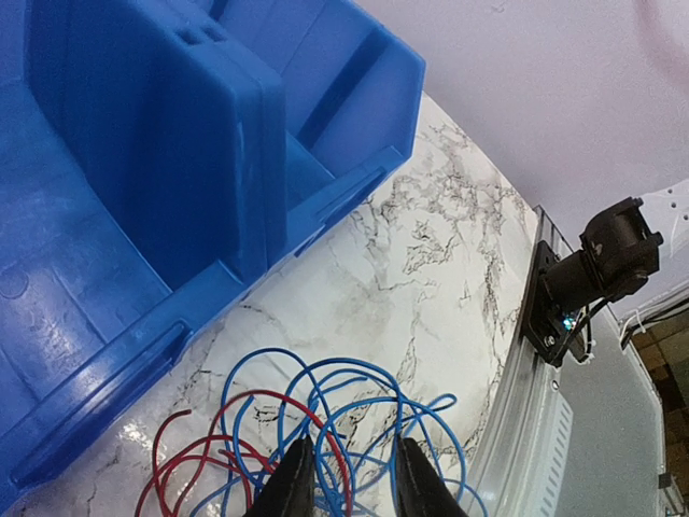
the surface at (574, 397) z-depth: 330 mm
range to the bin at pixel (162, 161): 114 mm
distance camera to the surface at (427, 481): 69 mm
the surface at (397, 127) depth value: 226 mm
